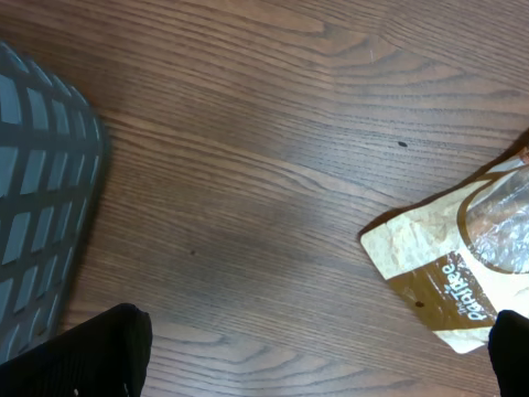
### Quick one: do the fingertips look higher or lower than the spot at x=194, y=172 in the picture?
In the picture, the fingertips appear lower than the spot at x=194, y=172.

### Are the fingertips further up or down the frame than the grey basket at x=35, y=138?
In the frame, the fingertips appear further down.

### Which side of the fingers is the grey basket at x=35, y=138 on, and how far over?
Roughly 5.7 inches left for the grey basket.

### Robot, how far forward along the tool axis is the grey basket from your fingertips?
Roughly 4.2 inches ahead of the tips.

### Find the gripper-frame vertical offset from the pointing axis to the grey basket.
A correction of 0.8 inches up.

